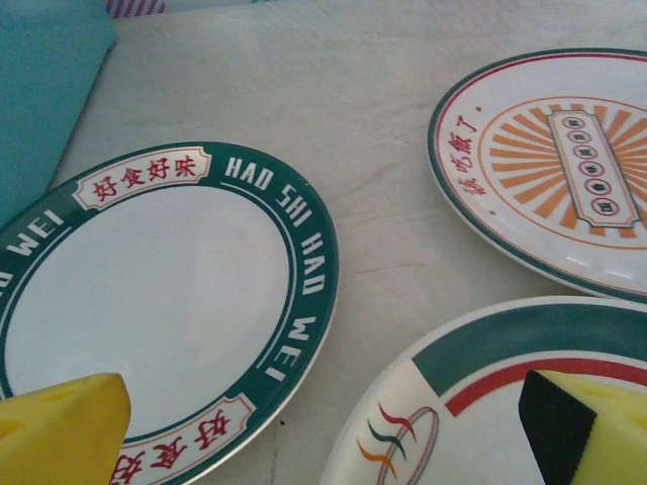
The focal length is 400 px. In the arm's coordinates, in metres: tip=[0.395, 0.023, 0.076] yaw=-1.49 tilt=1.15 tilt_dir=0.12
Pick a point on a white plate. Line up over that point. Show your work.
White plate: at (176, 268)
Going straight down, the gripper lands at: (337, 439)
Error right in the picture ≈ -0.079 m
Error up in the picture ≈ 0.086 m
Picture right, in the arm's axes = (cos(yaw), sin(yaw)) = (cos(-1.49), sin(-1.49)) = (0.081, -0.997)
Picture up, in the arm's axes = (-sin(yaw), cos(yaw)) = (0.997, 0.081)
Move = error right × picture right + error up × picture up = -0.079 × (0.081, -0.997) + 0.086 × (0.997, 0.081) = (0.079, 0.086) m
New position = tip + move = (0.395, 0.023) + (0.079, 0.086) = (0.474, 0.109) m
Distance to move = √(0.079² + 0.086²) = 0.117 m
Lined up before the move (within 0.02 m)? 0.117 ≥ 0.02, so no
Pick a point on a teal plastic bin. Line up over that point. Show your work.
Teal plastic bin: at (55, 40)
Going straight down, the gripper lands at: (337, 439)
Error right in the picture ≈ -0.183 m
Error up in the picture ≈ 0.248 m
Picture right, in the arm's axes = (cos(yaw), sin(yaw)) = (cos(-1.49), sin(-1.49)) = (0.081, -0.997)
Picture up, in the arm's axes = (-sin(yaw), cos(yaw)) = (0.997, 0.081)
Move = error right × picture right + error up × picture up = -0.183 × (0.081, -0.997) + 0.248 × (0.997, 0.081) = (0.232, 0.203) m
New position = tip + move = (0.395, 0.023) + (0.232, 0.203) = (0.627, 0.226) m
Distance to move = √(0.232² + 0.203²) = 0.308 m
Lined up before the move (within 0.02 m)? 0.308 ≥ 0.02, so no
